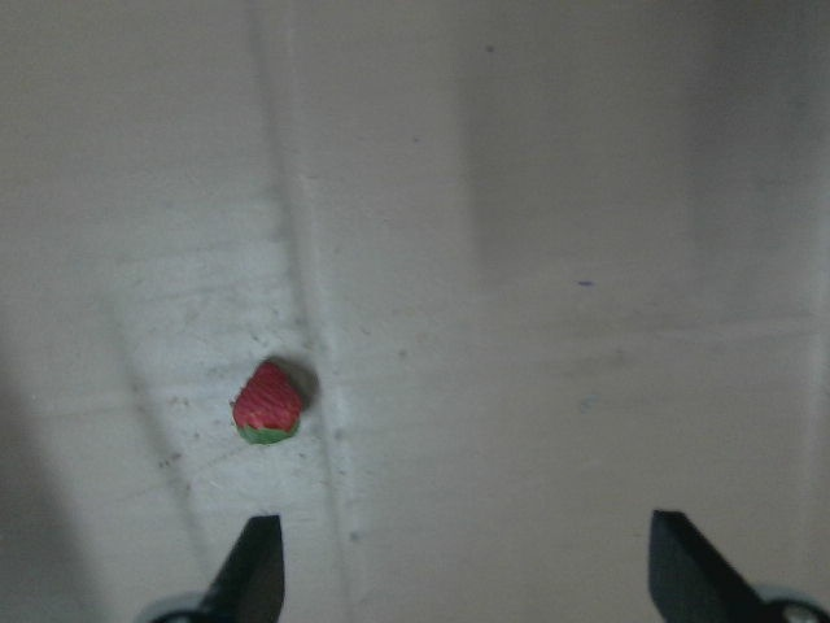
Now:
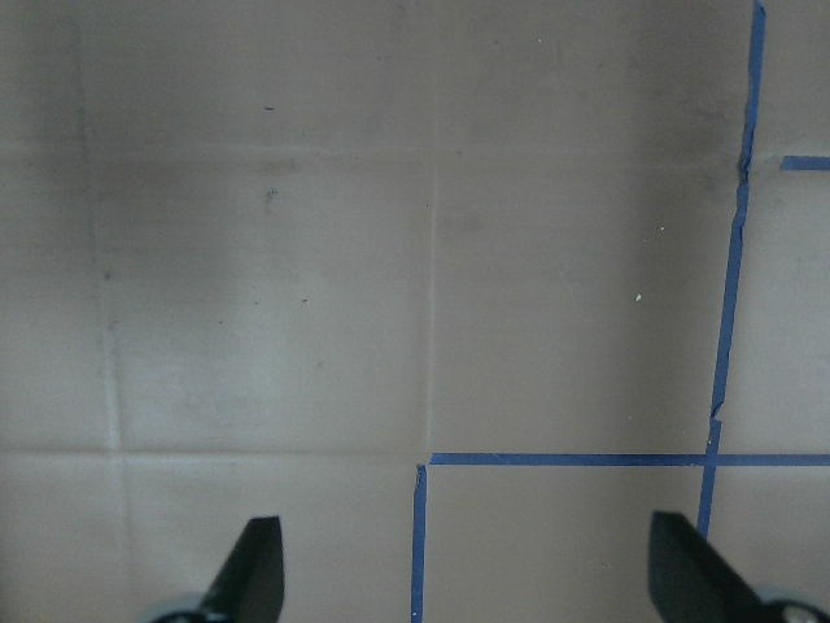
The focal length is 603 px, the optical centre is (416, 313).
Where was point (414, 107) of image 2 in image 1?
[811, 250]
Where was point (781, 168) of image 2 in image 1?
out of view
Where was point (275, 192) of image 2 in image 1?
[597, 398]
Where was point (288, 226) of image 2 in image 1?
[617, 442]
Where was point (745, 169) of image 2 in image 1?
out of view
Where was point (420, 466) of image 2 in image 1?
out of view
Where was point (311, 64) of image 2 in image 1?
[652, 208]
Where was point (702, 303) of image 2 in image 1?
out of view
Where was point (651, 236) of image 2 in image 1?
out of view
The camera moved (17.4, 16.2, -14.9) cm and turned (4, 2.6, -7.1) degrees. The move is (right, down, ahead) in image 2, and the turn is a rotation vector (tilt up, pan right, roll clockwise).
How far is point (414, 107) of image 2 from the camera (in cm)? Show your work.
Match in image 1: (811, 250)
Lens distortion: small
Corrected for the turn = (811, 250) rotated by (-4, -2.6, 7.1) degrees = (774, 339)
Parallax in x = 774 - 414 = 360 px
Pixels from centre = 774 - 416 = 358 px
Depth = (focal length × move right - pixels from centre × move ahead) / parallax = (603 × 17.4 - 358 × (-14.9)) / 360 = (10492.2 - (-5334.2)) / 360 = 15826.4 / 360 = 44.0 cm
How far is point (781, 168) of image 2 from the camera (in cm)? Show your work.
Match in image 1: out of view, so can't triangulate
Depth ≈ 45.0 cm
